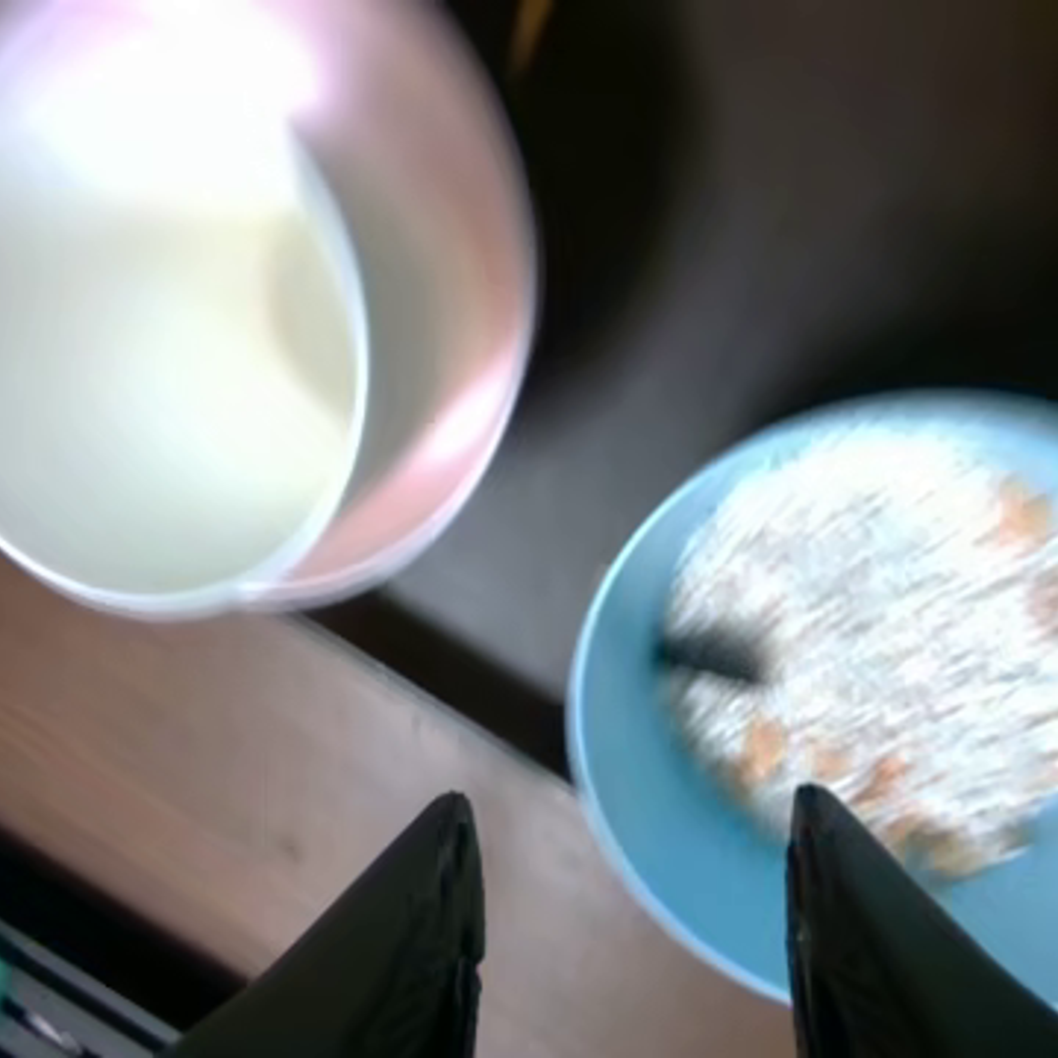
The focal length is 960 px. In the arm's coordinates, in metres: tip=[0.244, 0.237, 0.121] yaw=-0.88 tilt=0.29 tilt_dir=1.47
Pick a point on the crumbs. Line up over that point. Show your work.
Crumbs: pixel (900, 633)
Where the gripper would land: (733, 561)
Offset right in the picture ≈ 0.038 m
Offset up in the picture ≈ -0.014 m
Picture right, in the arm's axes = (cos(yaw), sin(yaw)) = (cos(-0.88), sin(-0.88)) = (0.637, -0.771)
Picture up, in the arm's axes = (-sin(yaw), cos(yaw)) = (0.771, 0.637)
Move = offset right × picture right + offset up × picture up = 0.038 × (0.637, -0.771) + (-0.014) × (0.771, 0.637) = (0.013, -0.038) m
Target = tip + move = (0.244, 0.237) + (0.013, -0.038) = (0.257, 0.199) m
Length of the move = √(0.013² + (-0.038)²) = 0.040 m
Lined up to begin with (within 0.02 m)? 0.040 ≥ 0.02, so no
